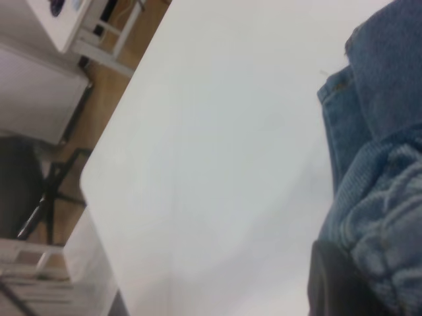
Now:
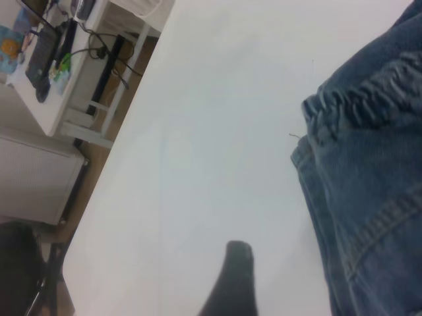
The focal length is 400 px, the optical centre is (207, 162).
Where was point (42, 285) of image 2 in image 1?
[41, 200]
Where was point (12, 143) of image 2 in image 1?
[17, 56]
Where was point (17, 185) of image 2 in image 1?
[20, 100]
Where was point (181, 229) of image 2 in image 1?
[204, 149]
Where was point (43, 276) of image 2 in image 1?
[43, 192]
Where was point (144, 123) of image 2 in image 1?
[173, 47]
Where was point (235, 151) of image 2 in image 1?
[265, 82]
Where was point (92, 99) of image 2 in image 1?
[101, 17]
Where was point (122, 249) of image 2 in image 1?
[143, 164]
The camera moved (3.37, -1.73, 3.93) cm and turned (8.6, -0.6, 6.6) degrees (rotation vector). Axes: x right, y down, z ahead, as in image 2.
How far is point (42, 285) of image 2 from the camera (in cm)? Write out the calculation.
Match in image 1: (41, 200)
Lens distortion: small
Corrected for the turn = (41, 200) rotated by (-8.6, 0.6, -6.6) degrees = (50, 281)
Parallax in x = 50 - 42 = 8 px, too small to triangulate
Estimated depth ≈ 246.1 cm
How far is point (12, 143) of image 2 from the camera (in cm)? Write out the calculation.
Match in image 1: (17, 56)
Lens distortion: small
Corrected for the turn = (17, 56) rotated by (-8.6, 0.6, -6.6) degrees = (19, 140)
Parallax in x = 19 - 12 = 7 px, too small to triangulate
Estimated depth ≈ 278.1 cm
